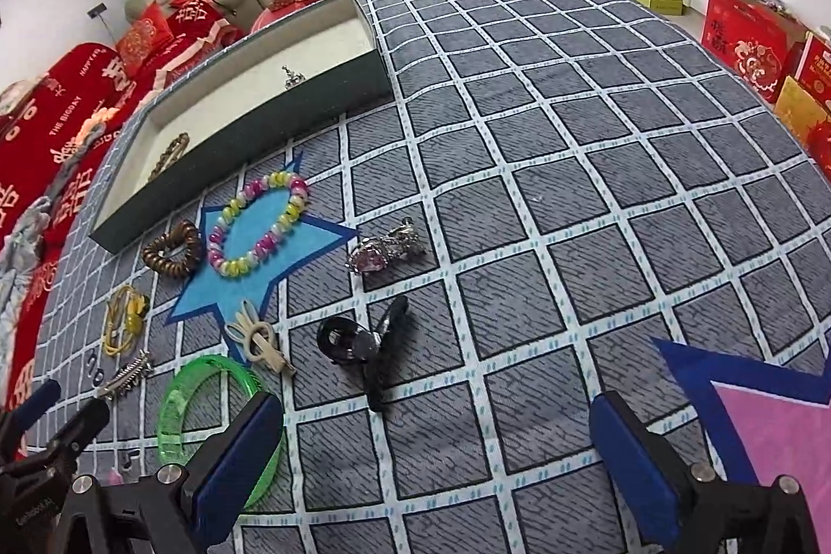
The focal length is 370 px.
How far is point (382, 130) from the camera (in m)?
0.198
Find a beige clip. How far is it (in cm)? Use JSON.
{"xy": [252, 332], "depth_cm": 15.3}
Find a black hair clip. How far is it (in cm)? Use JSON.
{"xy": [347, 343], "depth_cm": 13.0}
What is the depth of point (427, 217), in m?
0.161
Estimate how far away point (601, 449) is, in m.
0.097
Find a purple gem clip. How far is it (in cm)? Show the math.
Location: (373, 254)
Endpoints: (346, 265), (417, 234)
Span in the image = √((417 - 346)² + (265 - 234)²) = 77 px
Actual span ≈ 3.2 cm
Depth = focal length × actual span / span in the image = 370 × 3.2 / 77 = 15.4 cm
